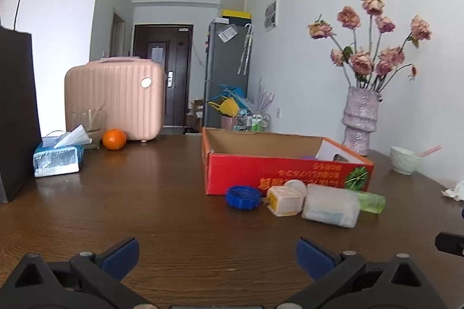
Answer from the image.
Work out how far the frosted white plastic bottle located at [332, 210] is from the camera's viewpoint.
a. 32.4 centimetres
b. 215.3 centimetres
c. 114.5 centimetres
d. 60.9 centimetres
a
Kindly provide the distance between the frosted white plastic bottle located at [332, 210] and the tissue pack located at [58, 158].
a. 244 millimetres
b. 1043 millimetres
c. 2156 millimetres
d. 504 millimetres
d
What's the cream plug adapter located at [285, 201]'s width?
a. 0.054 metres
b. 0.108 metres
a
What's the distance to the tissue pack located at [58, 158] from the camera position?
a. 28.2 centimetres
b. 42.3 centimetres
b
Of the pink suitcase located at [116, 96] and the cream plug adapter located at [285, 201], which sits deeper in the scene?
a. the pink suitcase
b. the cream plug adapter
a
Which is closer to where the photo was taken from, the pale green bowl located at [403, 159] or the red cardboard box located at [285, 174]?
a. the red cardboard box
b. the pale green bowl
a
